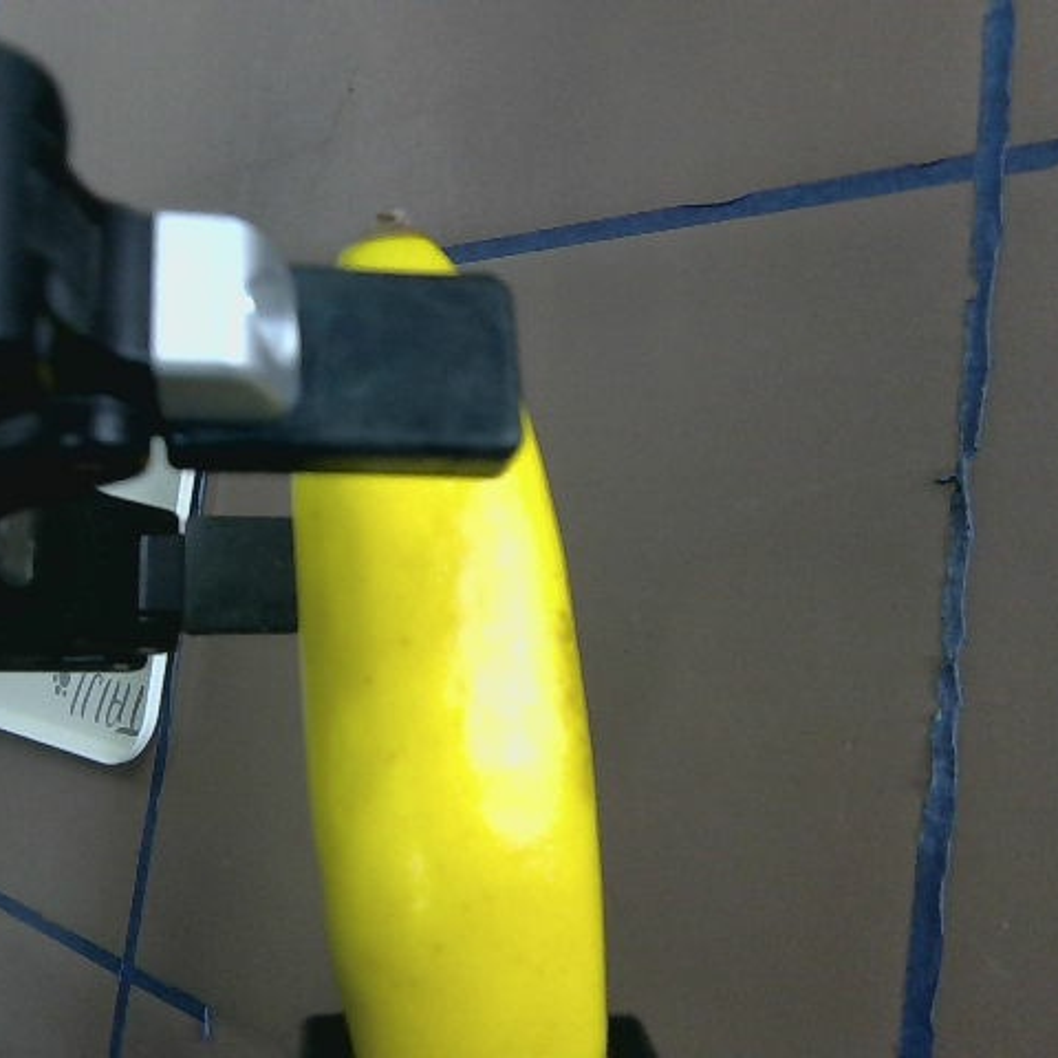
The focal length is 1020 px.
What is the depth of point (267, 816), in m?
0.528
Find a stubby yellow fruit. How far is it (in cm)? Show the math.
Pixel: (452, 794)
Opposite edges: (310, 768), (586, 736)
Size in pixels = sqrt((586 - 310)^2 + (768 - 736)^2) = 278 px
Real size ≈ 4.0 cm
Depth = focal length * real size / size in pixels = 1020 * 4.0 / 278 = 14.7 cm
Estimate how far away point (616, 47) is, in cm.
46.2
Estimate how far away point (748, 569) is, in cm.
38.5
